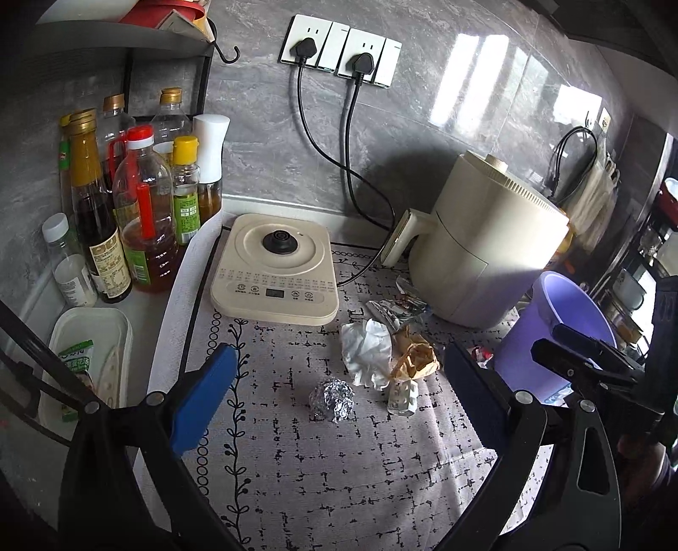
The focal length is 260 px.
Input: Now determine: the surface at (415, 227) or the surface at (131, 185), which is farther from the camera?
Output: the surface at (415, 227)
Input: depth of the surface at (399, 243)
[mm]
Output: 421 millimeters
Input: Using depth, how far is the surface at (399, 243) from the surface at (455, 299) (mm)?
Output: 129 millimeters
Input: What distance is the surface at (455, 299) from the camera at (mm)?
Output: 376 millimeters
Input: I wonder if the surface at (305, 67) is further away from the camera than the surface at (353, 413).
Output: yep
